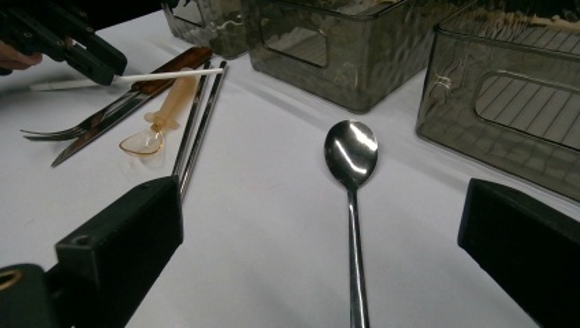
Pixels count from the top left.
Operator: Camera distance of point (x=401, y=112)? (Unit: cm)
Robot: The distance between the lens and point (x=401, y=112) is 23.9 cm.
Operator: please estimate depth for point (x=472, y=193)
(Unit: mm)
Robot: The estimated depth of point (x=472, y=193) from the camera is 83 mm.
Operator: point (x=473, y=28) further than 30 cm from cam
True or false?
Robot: false
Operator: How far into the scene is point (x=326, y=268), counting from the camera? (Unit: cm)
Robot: The camera sees point (x=326, y=268) at a depth of 15.4 cm.
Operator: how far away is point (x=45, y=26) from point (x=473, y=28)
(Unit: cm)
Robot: A straight line from point (x=473, y=28) to point (x=45, y=26) would be 39.2 cm long.
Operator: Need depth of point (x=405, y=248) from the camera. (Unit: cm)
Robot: Point (x=405, y=248) appears at a camera distance of 15.7 cm.
